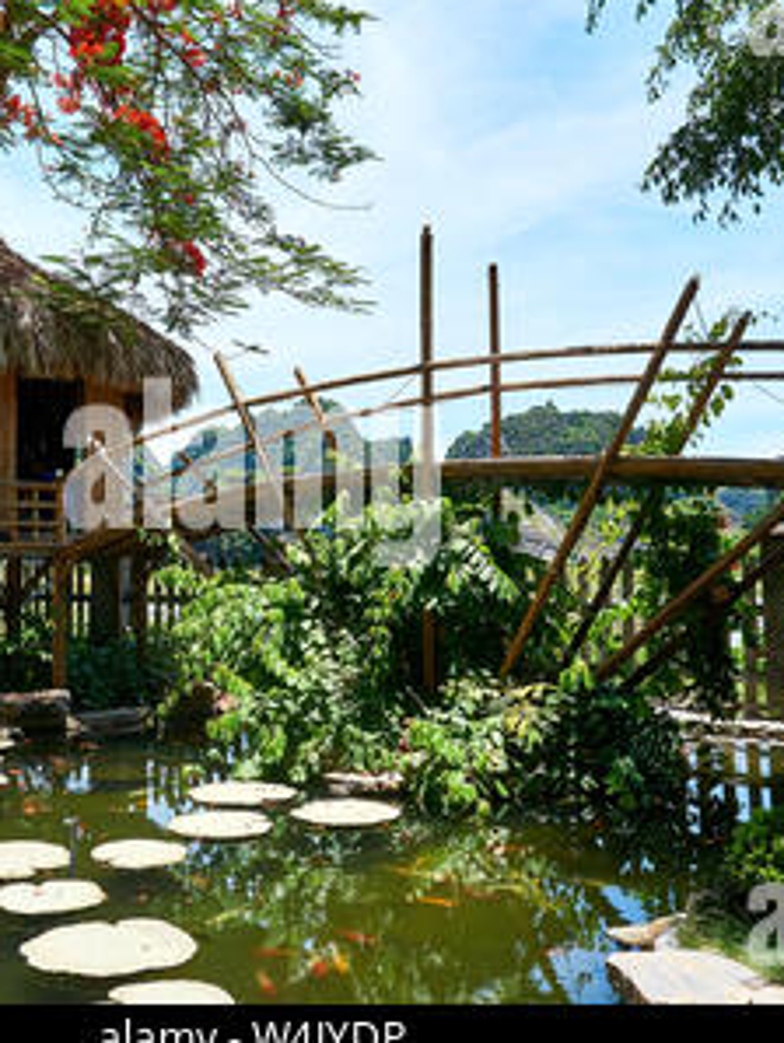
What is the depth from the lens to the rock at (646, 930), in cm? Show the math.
Edges: (607, 936), (684, 919)
Actual size parallel to the image plane ≈ 37.9 cm
Size in the image = sqrt((684 - 607)^2 + (936 - 919)^2) = 79 px
Focal length ≈ 950 px
Distance from the camera = focal length * actual size / size in the image = 950 * 37.9 / 79 = 455.8 cm
